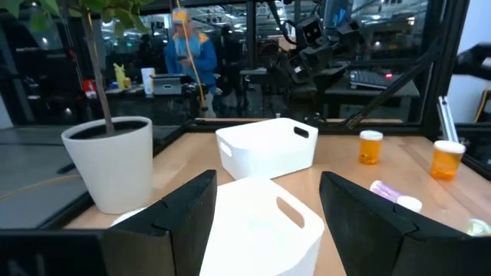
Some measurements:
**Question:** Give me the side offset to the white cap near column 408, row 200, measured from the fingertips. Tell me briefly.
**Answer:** 193 millimeters to the right or so.

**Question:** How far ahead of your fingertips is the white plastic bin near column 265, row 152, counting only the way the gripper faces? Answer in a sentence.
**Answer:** That'd be 329 millimeters.

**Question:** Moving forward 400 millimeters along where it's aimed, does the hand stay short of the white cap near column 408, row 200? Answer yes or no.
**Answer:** no

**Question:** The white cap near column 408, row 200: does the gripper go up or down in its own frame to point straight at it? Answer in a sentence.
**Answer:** Shift down.

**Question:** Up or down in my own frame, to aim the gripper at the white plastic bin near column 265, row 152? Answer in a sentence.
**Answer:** Go down.

